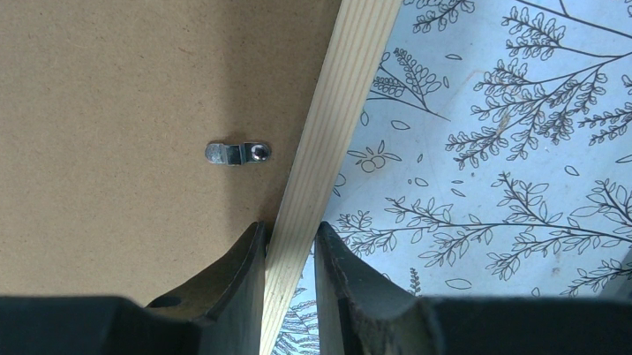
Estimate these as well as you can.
> What distance along the pointing axis separates the jaws from the brown backing board located at [92, 68]? Use centimetres. A rough figure will do. Tell me briefly.
Estimated 3 centimeters.
> how much do we shift the wrist sideways to center the fingers on the brown backing board located at [92, 68]
Use centimetres. A rough figure will do. Tell me briefly.
Roughly 7 centimeters to the left.
